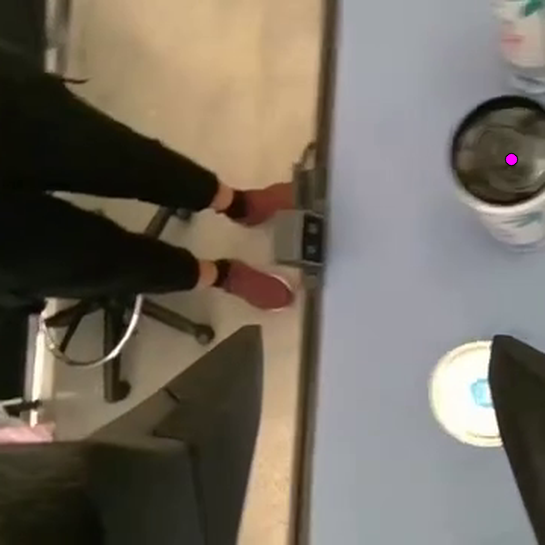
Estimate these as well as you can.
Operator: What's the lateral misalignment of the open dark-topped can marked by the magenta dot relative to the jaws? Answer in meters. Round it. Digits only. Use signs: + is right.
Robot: 0.07
